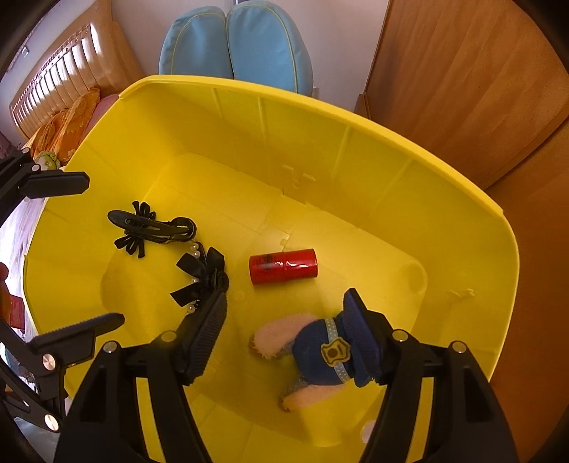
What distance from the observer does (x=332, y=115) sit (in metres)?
0.105

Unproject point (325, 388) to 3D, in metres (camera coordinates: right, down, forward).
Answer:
(0.029, 0.116, 0.136)

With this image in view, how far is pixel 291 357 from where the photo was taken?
6.70 inches

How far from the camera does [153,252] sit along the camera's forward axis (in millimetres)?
200

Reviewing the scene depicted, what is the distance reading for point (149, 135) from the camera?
18.2 cm

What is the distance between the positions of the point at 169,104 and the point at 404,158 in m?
0.199

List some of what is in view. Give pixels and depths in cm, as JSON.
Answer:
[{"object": "stuffed toy", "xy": [320, 351], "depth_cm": 13.0}]

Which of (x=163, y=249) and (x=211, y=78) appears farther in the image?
(x=163, y=249)

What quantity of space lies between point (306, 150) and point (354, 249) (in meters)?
0.104

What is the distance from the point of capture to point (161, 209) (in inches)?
8.46

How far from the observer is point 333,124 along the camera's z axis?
4.41 inches

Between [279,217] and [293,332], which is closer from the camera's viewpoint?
[293,332]

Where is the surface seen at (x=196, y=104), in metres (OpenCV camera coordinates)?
(-0.075, -0.110, 0.144)

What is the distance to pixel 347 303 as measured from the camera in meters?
0.108

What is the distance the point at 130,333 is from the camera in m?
0.174

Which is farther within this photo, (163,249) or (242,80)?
(242,80)

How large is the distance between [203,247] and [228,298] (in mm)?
55

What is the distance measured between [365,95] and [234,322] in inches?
39.82
